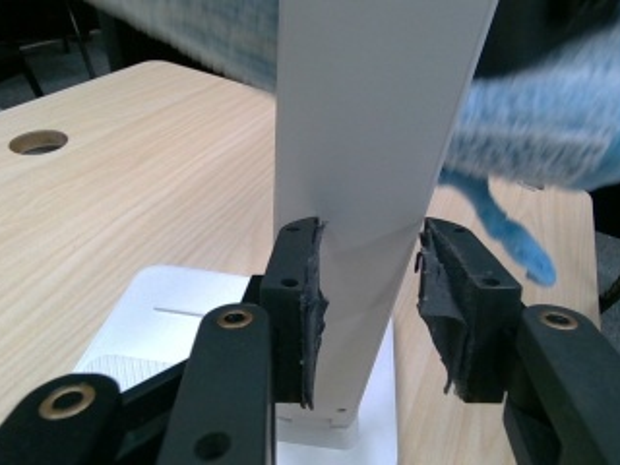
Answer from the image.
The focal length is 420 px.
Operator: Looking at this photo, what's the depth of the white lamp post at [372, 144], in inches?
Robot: Close to 3.6 in.
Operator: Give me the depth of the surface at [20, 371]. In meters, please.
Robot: 0.241 m or so.
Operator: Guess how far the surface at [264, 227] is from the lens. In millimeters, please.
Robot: Approximately 349 mm.
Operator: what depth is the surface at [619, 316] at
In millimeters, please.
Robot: The camera is 1189 mm from the surface at [619, 316].
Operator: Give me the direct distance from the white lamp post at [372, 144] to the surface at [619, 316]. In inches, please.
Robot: 57.1 in
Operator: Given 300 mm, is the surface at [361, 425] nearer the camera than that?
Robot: yes
